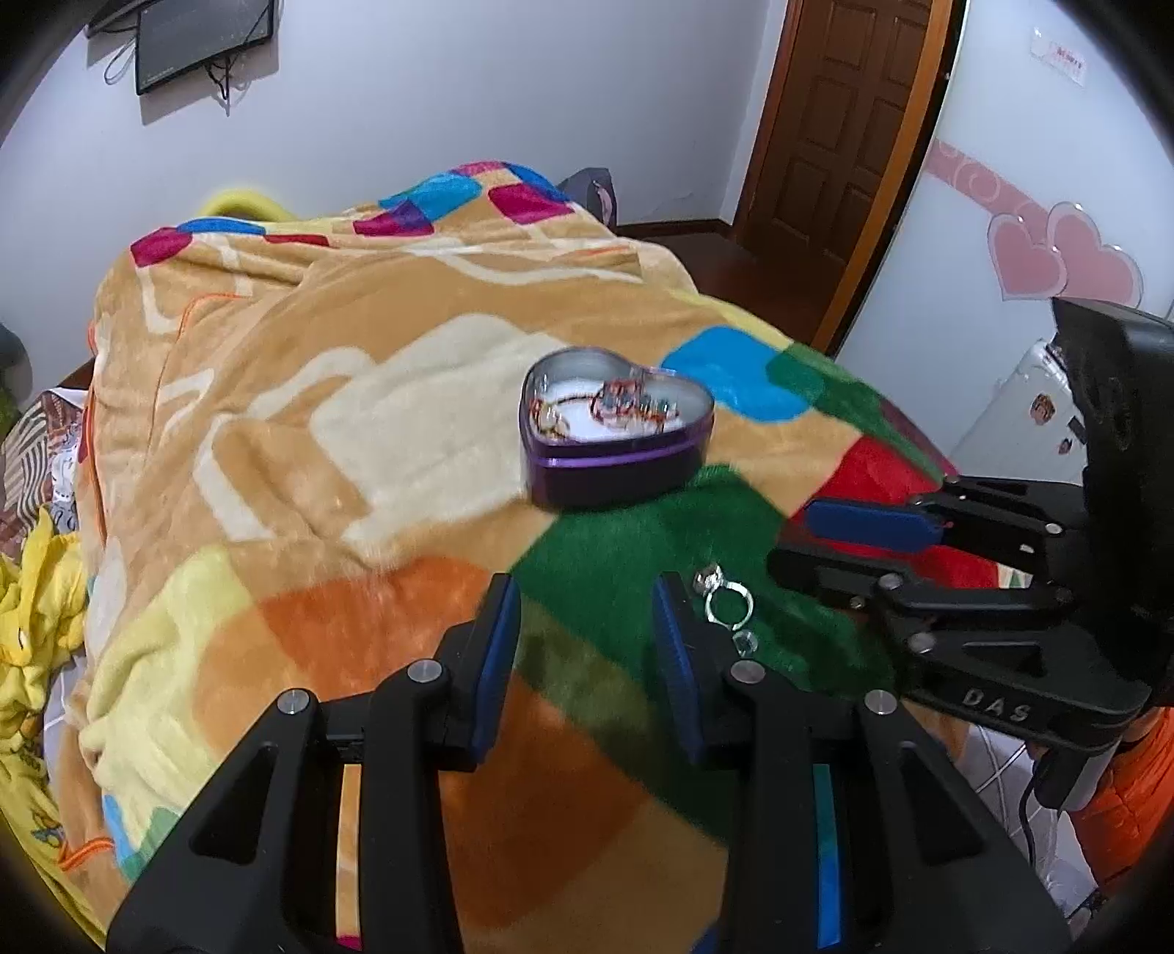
**Find the true width of the purple heart-shaped tin. [millimetres]**
92

**Give me the range from the camera to the patchwork blanket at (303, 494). [millimetres]**
202

**So how far away from us is the purple heart-shaped tin in this picture (millimetres)?**
229

**Based on this photo, what's the distance between the purple heart-shaped tin at (580, 422) and the patchwork blanket at (303, 494) (millimetres)?**
152

